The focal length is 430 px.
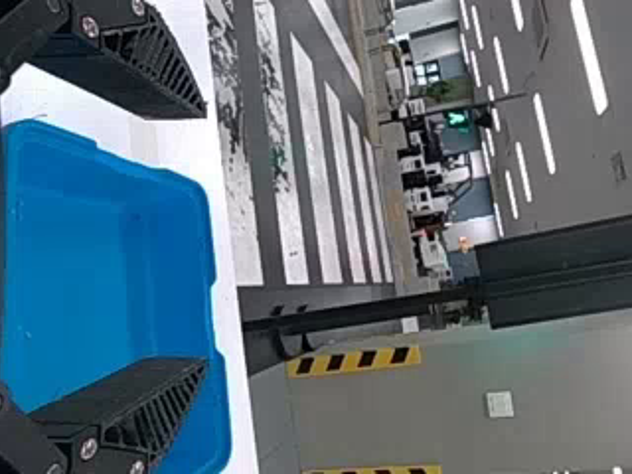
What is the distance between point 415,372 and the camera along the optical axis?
2.321m

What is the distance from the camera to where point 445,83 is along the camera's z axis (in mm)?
6885

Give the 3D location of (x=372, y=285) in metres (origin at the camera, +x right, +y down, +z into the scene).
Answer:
(0.690, 0.585, 5.148)

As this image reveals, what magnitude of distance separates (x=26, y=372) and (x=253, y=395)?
1.925 m

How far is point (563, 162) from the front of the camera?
5.293m

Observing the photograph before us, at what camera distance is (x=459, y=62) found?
22.211 feet

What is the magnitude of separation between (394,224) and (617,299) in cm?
601.0

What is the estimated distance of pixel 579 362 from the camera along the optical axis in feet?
6.689

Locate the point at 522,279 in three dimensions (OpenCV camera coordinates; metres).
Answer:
(0.760, 0.157, 1.506)

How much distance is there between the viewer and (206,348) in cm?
50.0

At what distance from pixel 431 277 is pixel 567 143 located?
3.527m

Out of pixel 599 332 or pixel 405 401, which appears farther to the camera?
pixel 405 401

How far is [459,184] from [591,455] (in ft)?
19.933

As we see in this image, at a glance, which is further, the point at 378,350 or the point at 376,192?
the point at 376,192

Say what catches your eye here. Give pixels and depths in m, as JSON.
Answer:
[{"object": "bin", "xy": [74, 267], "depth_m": 0.437}]

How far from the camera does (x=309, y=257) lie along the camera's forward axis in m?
3.282

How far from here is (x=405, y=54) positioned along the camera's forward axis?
23.241 ft

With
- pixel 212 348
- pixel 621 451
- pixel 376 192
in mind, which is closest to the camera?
pixel 212 348
